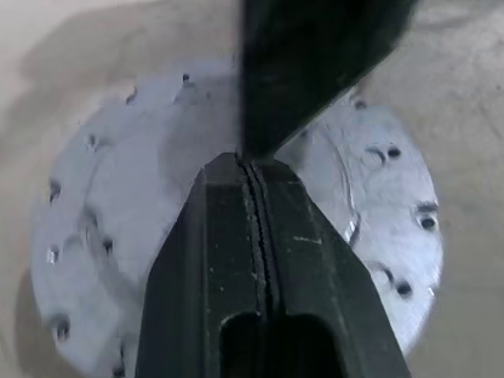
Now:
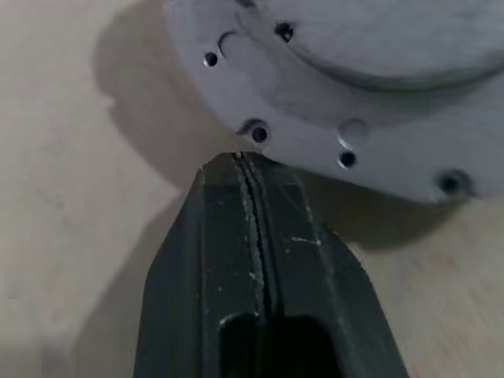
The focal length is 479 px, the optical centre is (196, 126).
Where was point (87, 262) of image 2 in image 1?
out of view
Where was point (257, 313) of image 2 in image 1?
on the gripper
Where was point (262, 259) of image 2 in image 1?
on the gripper
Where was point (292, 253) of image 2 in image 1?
on the gripper
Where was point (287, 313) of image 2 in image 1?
on the gripper
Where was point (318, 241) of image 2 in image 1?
on the gripper
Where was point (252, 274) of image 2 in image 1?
on the gripper
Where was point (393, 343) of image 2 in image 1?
on the gripper
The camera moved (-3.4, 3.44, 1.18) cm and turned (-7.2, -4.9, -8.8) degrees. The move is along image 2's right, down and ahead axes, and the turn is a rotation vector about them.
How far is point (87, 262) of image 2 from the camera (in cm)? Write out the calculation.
Same point in image 1: out of view, so can't triangulate
Depth ≈ 10.6 cm
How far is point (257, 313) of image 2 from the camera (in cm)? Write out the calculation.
Same point in image 1: it moves with the camera, so can't triangulate
Depth ≈ 5.8 cm
